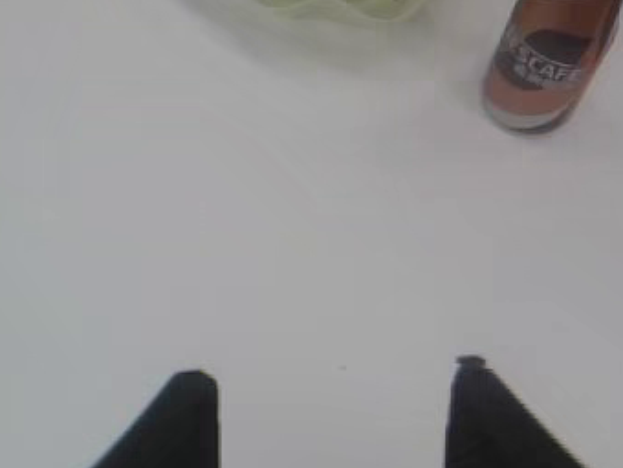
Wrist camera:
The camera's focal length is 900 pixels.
Looking at the image, how far left or right of the fingertips is the coffee bottle near column 559, row 33, in inches? Answer in a sentence.
To line the gripper up with the coffee bottle near column 559, row 33, it needs to move 4.7 inches to the right.
What is the projected distance from the fingertips to the coffee bottle near column 559, row 33 along the approach direction, in inches? Answer in a sentence.
In the pointing direction, the distance still to close between the jaws and the coffee bottle near column 559, row 33 is 14.4 inches.
